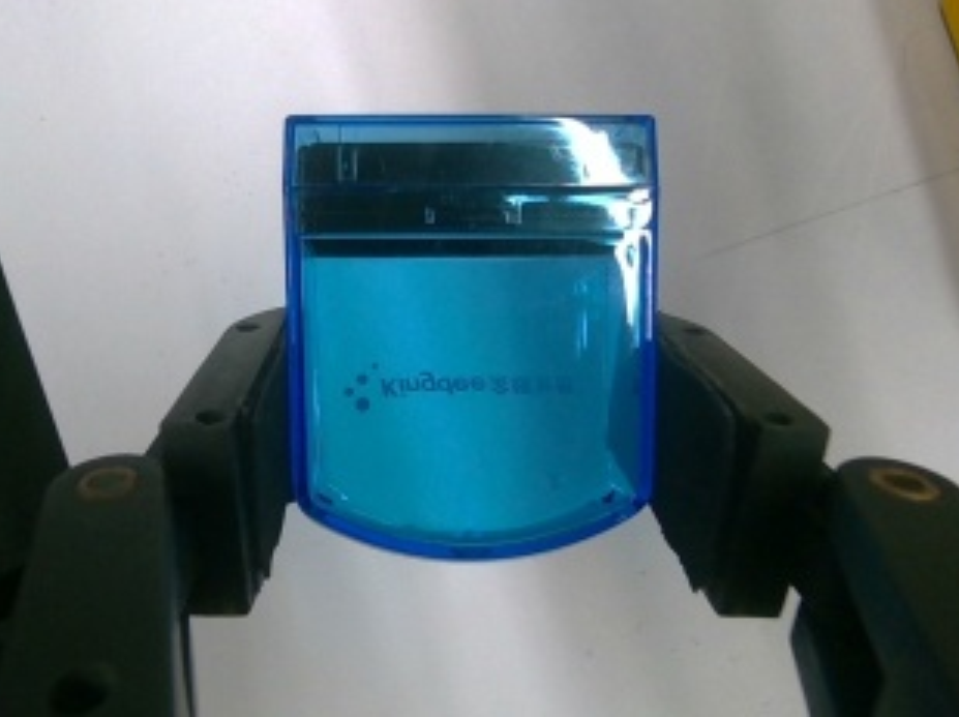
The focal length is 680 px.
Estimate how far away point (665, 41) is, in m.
0.206
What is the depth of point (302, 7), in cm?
21.1
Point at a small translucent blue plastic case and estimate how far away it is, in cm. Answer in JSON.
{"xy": [470, 221], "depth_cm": 8.7}
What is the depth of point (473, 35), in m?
0.209
